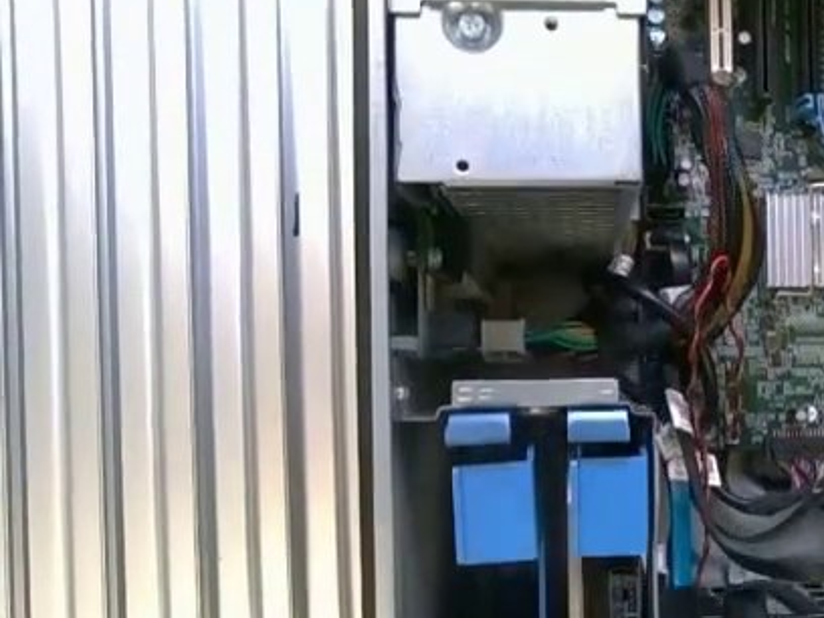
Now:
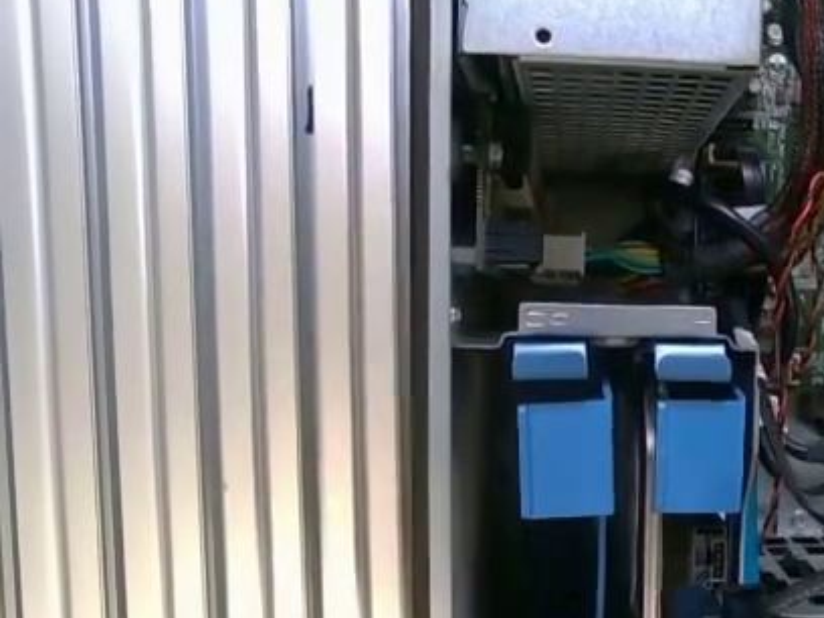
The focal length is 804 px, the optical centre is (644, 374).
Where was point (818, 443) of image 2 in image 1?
[763, 497]
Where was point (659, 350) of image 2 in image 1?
[570, 416]
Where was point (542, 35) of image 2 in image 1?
[461, 165]
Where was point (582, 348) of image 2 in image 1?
[506, 417]
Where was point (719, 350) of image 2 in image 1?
[622, 414]
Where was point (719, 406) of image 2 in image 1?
[625, 462]
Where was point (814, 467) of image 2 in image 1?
[757, 519]
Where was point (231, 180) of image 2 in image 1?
[226, 280]
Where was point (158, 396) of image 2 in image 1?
[160, 475]
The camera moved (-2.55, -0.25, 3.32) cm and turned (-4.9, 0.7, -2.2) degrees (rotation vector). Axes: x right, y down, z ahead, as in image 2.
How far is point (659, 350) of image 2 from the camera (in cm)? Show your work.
Match in image 1: (570, 416)
Lens distortion: small
Corrected for the turn = (570, 416) rotated by (4.9, -0.7, 2.2) degrees = (560, 344)
Disparity in x = 560 − 659 = -99 px
Pixels from centre = 560 − 644 = -84 px
Depth = (focal length × move right − pixels from centre × move ahead) ÷ disparity = (804 × (-2.55) − (-84) × 3.32) ÷ (-99) = (-2050.2 − (-278.88)) ÷ (-99) = -1771.32 ÷ (-99) = 17.9 cm
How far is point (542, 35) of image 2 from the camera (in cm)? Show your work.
Match in image 1: (461, 165)
Lens distortion: small
Corrected for the turn = (461, 165) rotated by (4.9, -0.7, 2.2) degrees = (455, 82)
Disparity in x = 455 − 542 = -87 px
Pixels from centre = 455 − 644 = -189 px
Depth = (focal length × move right − pixels from centre × move ahead) ÷ disparity = (804 × (-2.55) − (-189) × 3.32) ÷ (-87) = (-2050.2 − (-627.48)) ÷ (-87) = -1422.72 ÷ (-87) = 16.4 cm
